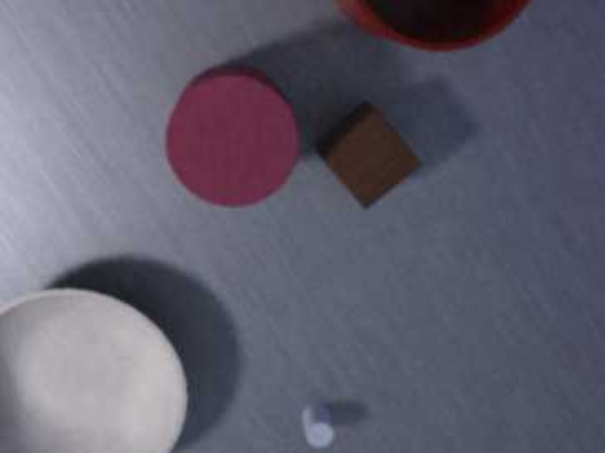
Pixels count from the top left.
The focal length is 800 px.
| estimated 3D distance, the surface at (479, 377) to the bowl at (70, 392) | 24.0 centimeters |
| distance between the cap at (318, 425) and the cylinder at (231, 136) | 18.3 centimeters |
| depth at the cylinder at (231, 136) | 36.6 centimeters |
